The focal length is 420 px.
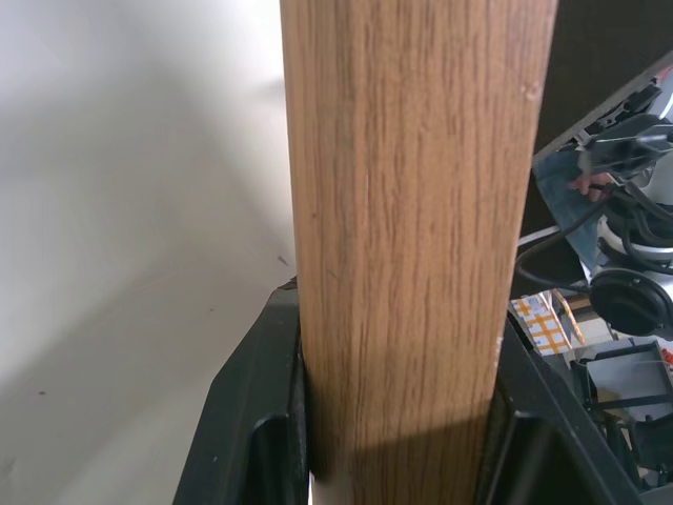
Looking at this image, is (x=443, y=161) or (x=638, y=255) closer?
(x=443, y=161)

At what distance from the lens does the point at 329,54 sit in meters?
0.054

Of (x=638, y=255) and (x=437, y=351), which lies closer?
(x=437, y=351)

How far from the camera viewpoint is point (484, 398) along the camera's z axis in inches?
2.44

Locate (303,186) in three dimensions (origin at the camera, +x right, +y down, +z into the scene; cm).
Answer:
(-0.5, -1.0, 6.1)

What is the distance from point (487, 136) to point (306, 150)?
25mm

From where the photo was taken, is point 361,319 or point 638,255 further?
point 638,255

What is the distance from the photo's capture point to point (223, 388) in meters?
0.062

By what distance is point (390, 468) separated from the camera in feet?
0.213

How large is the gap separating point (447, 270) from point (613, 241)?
32.0 centimetres

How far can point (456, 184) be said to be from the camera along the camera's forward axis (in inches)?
2.21

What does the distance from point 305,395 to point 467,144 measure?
0.152ft

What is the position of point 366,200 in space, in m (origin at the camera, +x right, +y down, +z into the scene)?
(0.004, -0.007, 0.056)

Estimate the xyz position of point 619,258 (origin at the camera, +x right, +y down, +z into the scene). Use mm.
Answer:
(217, 3, 314)

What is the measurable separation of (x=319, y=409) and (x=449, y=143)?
0.045m

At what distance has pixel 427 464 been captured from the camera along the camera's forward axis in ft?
0.212

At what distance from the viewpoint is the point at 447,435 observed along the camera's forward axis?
63 millimetres

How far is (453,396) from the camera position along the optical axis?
6.1cm

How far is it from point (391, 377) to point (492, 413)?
0.057ft

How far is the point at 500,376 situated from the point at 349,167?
3.9 cm

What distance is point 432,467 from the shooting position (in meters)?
0.065
